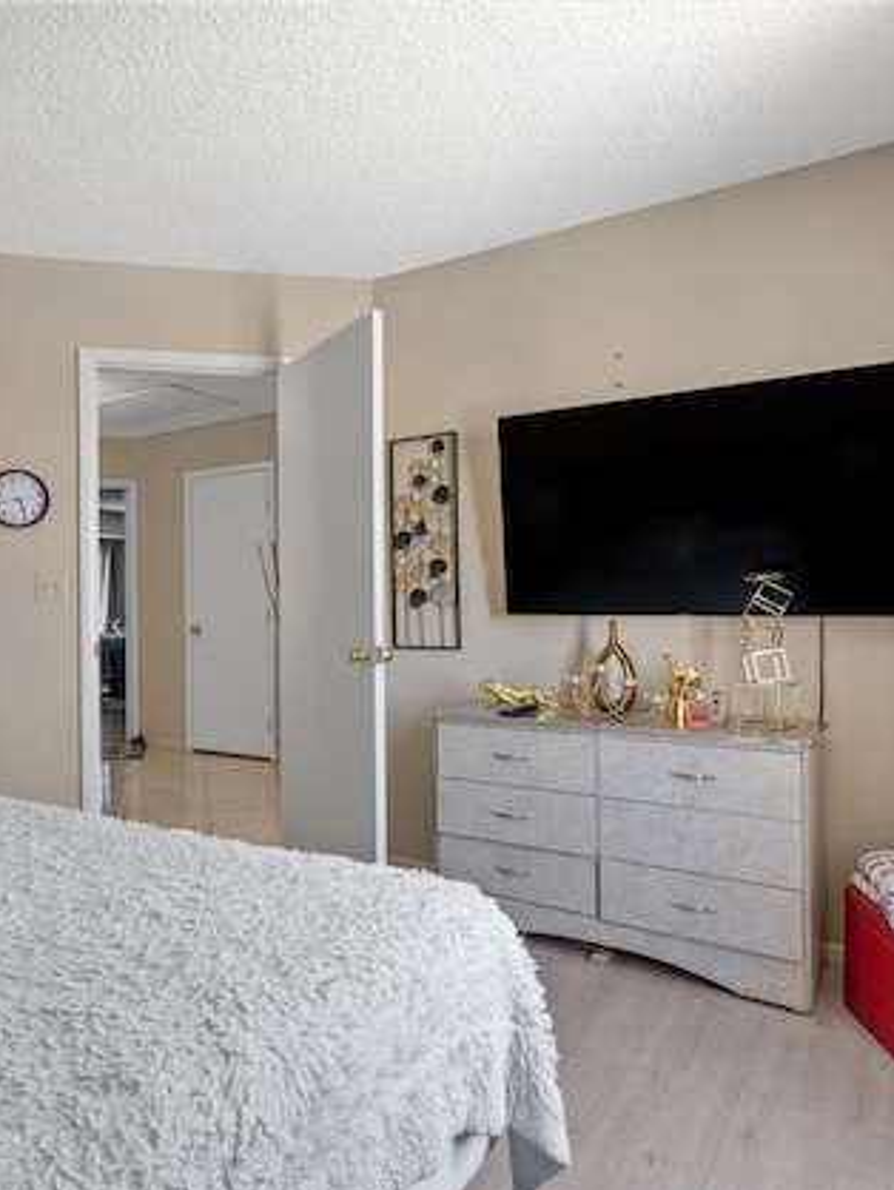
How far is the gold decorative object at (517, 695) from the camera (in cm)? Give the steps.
Endpoints: (480, 693), (557, 704)
True size ≈ 26.8 cm
Apparent size = √((557 − 480)² + (704 − 693)²) = 78 px
Focal length ≈ 840 px
Distance from the camera = focal length × true size ÷ apparent size = 840 × 26.8 ÷ 78 = 288.6 cm
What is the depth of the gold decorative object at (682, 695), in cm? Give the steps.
Endpoints: (673, 655), (676, 730)
True size ≈ 22.6 cm
Apparent size = √((676 − 673)² + (730 − 655)²) = 75 px
Distance from the camera = focal length × true size ÷ apparent size = 840 × 22.6 ÷ 75 = 253.1 cm
